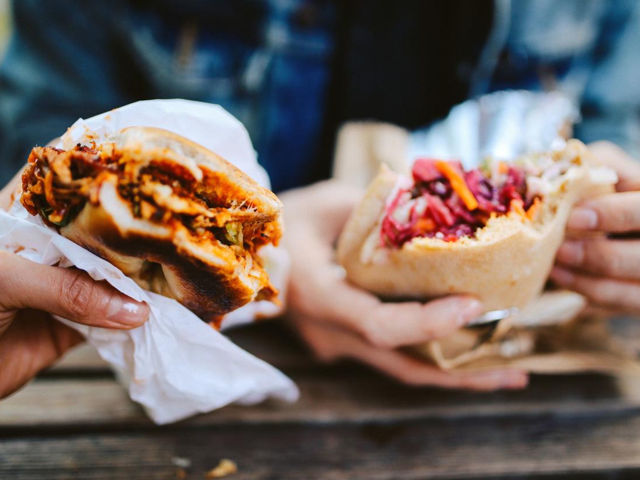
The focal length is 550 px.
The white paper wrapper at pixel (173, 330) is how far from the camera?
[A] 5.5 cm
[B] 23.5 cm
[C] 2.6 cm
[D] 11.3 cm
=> [B] 23.5 cm
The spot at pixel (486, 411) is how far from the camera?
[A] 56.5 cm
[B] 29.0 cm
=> [B] 29.0 cm
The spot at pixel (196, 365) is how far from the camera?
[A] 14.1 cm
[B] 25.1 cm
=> [B] 25.1 cm
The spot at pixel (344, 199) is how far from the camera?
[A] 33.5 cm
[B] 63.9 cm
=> [A] 33.5 cm
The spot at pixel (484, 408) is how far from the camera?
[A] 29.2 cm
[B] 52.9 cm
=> [A] 29.2 cm
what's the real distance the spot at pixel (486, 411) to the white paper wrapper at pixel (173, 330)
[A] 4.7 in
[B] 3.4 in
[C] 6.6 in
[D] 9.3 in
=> [C] 6.6 in
